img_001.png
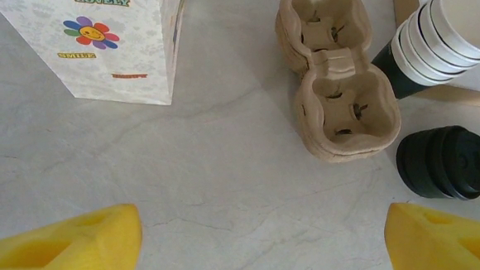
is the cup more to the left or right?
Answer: right
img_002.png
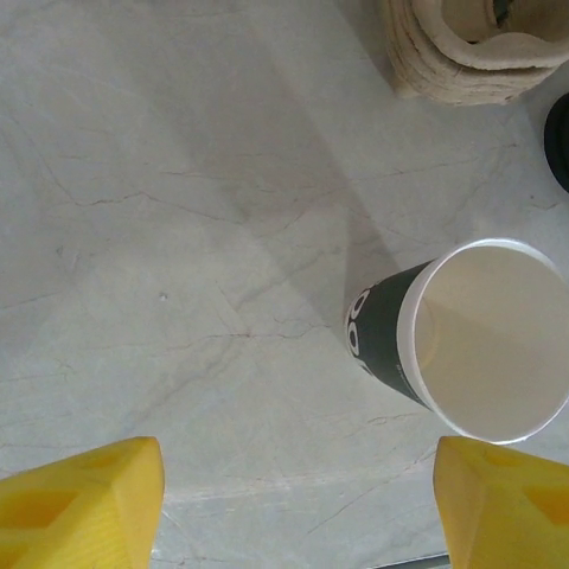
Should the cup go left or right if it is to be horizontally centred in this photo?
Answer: left
